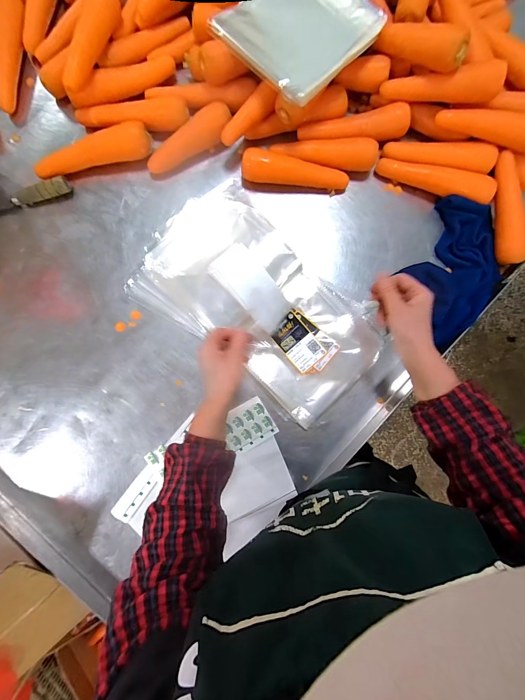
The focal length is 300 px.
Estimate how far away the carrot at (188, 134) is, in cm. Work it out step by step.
Opposite edges: (152, 175), (228, 107)
Real span: about 17.8 cm
Span in the image = sqrt((228 - 152)^2 + (175 - 107)^2) = 102 px
Depth = focal length * real span / span in the image = 300 * 17.8 / 102 = 52.4 cm
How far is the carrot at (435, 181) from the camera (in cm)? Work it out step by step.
Opposite edges: (375, 170), (496, 191)
Real span: about 22.1 cm
Span in the image = sqrt((496 - 375)^2 + (191 - 170)^2) = 123 px
Depth = focal length * real span / span in the image = 300 * 22.1 / 123 = 53.9 cm
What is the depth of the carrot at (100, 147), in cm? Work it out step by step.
Opposite edges: (35, 165), (152, 140)
Real span: about 20.4 cm
Span in the image = sqrt((152 - 35)^2 + (165 - 140)^2) = 120 px
Depth = focal length * real span / span in the image = 300 * 20.4 / 120 = 51.0 cm
